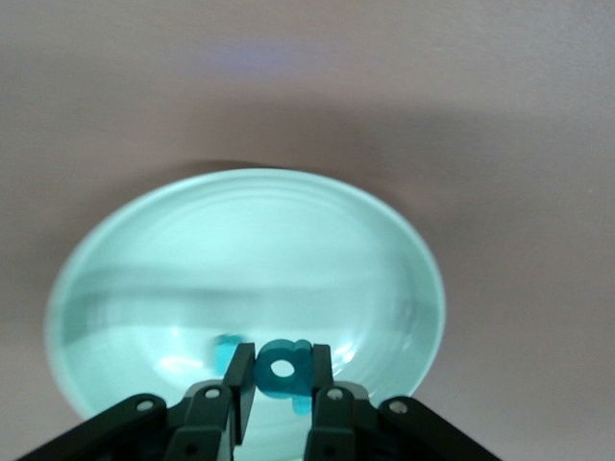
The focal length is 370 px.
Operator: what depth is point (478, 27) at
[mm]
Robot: Roughly 164 mm.
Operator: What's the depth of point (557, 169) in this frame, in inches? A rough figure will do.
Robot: Roughly 8 in.
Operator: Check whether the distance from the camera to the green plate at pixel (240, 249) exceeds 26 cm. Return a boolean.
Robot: False
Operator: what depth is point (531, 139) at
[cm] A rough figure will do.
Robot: Roughly 19 cm.
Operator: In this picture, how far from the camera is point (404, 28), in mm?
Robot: Roughly 160 mm.
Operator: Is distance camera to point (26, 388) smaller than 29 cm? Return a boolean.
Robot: True
